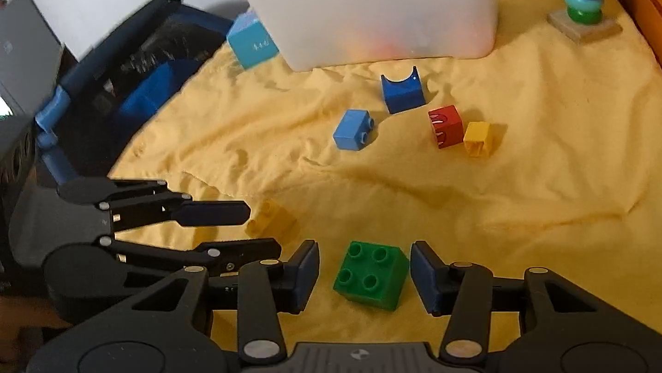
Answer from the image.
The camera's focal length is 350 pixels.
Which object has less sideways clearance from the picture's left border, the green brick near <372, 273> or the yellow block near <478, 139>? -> the green brick
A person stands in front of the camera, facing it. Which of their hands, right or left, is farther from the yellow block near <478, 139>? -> right
